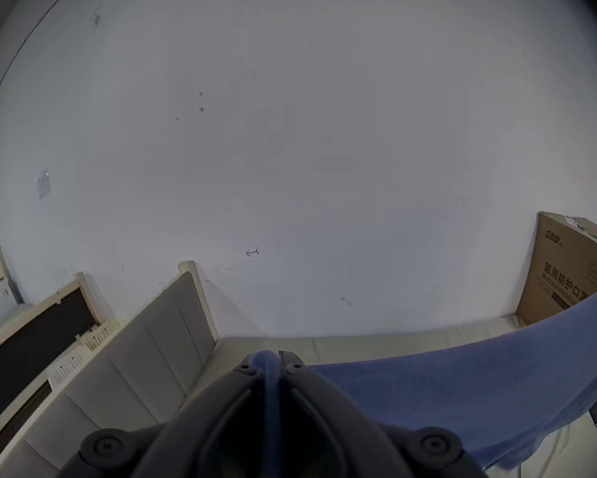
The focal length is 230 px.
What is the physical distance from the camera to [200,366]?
738 mm

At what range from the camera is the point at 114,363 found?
38.0 centimetres

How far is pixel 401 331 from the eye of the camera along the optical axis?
0.846 m

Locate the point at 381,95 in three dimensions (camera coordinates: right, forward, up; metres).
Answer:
(0.272, 0.614, 0.452)

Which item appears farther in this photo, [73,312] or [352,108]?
[73,312]

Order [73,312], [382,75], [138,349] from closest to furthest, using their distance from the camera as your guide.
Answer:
[138,349] → [382,75] → [73,312]

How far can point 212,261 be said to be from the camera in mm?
844

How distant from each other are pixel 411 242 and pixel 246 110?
70.5 cm

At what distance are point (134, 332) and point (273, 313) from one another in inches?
21.21

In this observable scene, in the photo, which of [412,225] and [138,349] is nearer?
[138,349]

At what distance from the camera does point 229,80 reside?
0.633 m

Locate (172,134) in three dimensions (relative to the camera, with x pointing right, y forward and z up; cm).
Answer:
(-44.5, 70.2, 39.6)

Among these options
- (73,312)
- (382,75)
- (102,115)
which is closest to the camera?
(382,75)

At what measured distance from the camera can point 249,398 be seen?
0.069m

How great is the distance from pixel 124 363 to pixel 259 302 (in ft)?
1.824

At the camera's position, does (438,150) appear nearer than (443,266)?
Yes

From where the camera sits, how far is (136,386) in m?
0.419

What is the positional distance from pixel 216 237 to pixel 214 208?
110 mm

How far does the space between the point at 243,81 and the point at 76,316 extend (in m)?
1.502

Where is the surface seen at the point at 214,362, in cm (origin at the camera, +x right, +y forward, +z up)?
(-33.2, 78.7, -49.6)

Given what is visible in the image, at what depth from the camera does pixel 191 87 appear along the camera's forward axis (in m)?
0.644

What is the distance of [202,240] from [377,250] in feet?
2.108

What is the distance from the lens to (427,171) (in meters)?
0.672
